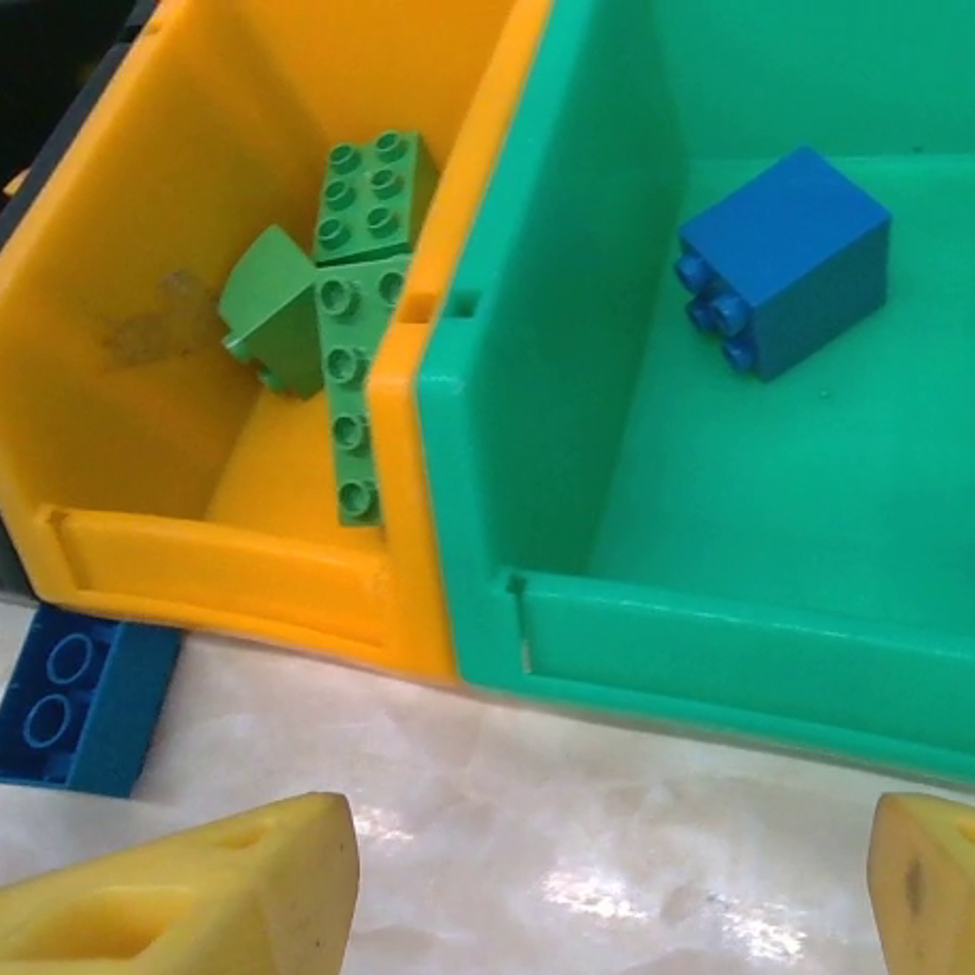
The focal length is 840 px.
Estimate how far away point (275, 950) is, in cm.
7.3
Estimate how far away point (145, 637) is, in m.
0.219
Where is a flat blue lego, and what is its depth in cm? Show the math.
Pixel: (73, 699)
Endpoints: (8, 683), (154, 730)
Span in pixels = sqrt((154 - 8)**2 + (730 - 683)**2) = 153 px
Actual span ~ 3.9 cm
Depth = focal length * actual span / span in pixels = 840 * 3.9 / 153 = 21.4 cm
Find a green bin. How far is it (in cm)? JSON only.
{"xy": [780, 660], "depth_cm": 14.6}
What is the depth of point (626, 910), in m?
0.174
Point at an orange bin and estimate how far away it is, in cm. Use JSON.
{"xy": [205, 563], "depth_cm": 18.8}
